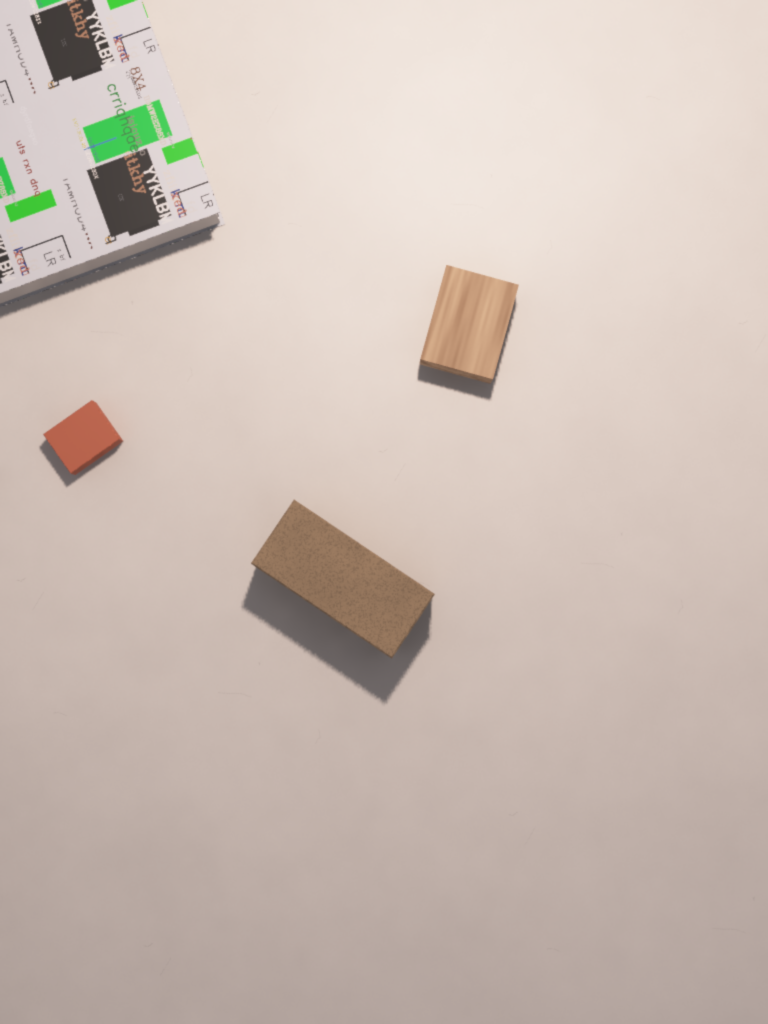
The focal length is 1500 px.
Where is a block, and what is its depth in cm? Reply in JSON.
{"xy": [468, 324], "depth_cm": 74.9}
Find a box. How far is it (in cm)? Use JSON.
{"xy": [342, 578], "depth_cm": 72.7}
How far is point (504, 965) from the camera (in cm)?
75.7
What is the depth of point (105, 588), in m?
0.76
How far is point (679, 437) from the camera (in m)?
0.77
